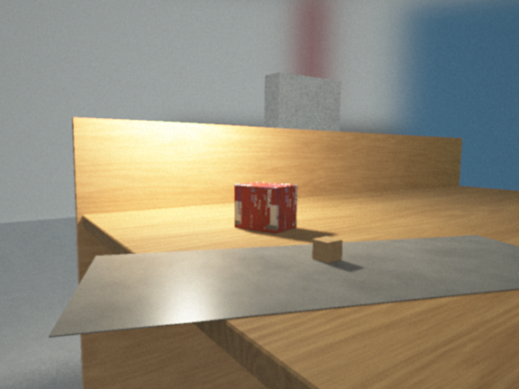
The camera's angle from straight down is 84°.
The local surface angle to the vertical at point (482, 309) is 90°.
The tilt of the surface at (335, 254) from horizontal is 90°.
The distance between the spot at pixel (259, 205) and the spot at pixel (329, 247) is 0.223 meters.
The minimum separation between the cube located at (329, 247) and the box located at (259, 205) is 0.157 meters.
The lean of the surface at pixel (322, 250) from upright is 0°.
